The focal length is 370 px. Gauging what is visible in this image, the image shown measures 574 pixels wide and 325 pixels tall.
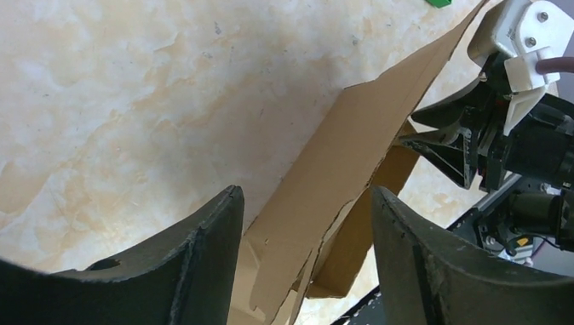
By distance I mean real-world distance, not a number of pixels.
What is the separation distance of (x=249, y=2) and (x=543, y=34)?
9.09 inches

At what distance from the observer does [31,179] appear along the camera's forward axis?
0.251m

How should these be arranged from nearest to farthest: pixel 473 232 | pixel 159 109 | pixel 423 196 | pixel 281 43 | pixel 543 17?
pixel 543 17 → pixel 159 109 → pixel 281 43 → pixel 423 196 → pixel 473 232

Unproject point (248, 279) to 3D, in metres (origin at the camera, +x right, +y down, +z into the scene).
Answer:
(-0.033, 0.101, 0.325)

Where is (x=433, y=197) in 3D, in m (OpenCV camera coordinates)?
(0.188, 0.045, 0.463)

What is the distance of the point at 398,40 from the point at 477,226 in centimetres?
28.1

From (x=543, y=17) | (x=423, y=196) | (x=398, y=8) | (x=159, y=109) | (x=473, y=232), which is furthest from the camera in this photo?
(x=473, y=232)

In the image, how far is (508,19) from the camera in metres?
0.200

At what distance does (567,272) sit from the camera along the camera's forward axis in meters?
0.646

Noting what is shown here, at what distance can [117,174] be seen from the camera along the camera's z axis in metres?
0.277

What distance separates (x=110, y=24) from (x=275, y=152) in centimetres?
16.7

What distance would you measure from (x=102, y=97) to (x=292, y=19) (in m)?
0.182

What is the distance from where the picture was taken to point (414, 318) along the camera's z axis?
0.087 m

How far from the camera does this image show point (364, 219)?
1.165 feet

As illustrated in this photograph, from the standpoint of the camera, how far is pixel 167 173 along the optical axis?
11.63 inches

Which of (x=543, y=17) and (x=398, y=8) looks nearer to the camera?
(x=543, y=17)

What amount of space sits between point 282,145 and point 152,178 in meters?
0.118

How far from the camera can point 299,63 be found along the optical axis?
354 mm

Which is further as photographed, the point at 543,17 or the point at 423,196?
the point at 423,196

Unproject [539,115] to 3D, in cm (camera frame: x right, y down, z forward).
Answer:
(17.6, -3.3, 24.5)

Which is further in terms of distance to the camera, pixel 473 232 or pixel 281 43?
pixel 473 232

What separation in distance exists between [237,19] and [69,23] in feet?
0.418

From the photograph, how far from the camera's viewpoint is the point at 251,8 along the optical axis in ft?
1.069
